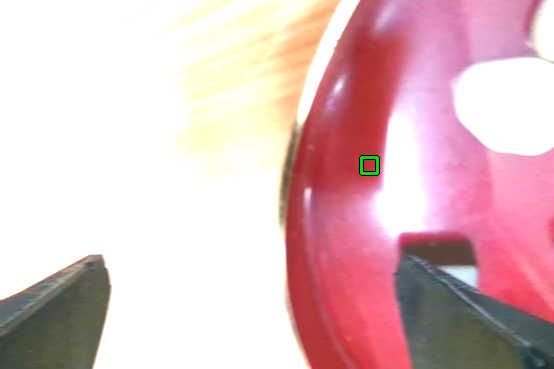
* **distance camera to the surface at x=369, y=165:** 18.0 cm
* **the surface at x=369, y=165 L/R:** right
